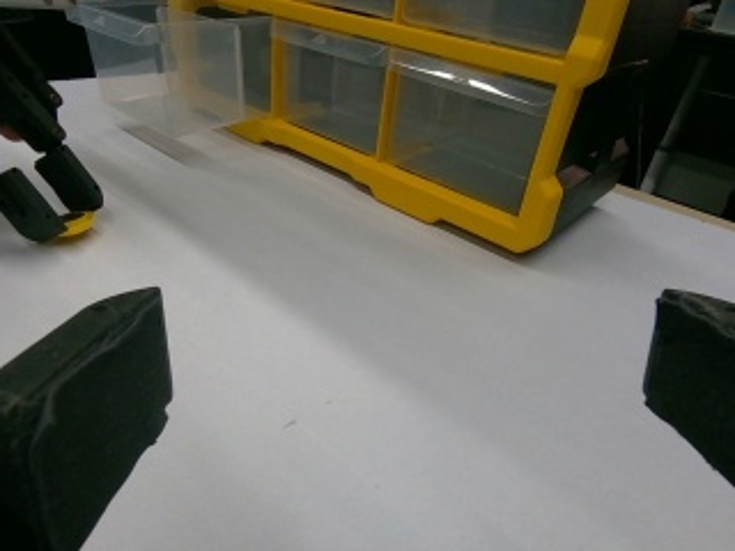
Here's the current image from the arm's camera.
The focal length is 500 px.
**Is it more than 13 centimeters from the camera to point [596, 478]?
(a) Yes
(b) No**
a

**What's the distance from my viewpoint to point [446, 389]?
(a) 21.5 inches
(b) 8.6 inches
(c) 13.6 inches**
b

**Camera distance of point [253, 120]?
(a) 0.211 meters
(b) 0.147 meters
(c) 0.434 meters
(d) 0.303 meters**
c

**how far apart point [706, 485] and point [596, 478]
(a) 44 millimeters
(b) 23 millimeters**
a

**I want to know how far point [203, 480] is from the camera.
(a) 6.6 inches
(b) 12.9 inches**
a

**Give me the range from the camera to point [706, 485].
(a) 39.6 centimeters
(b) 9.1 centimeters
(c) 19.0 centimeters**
c

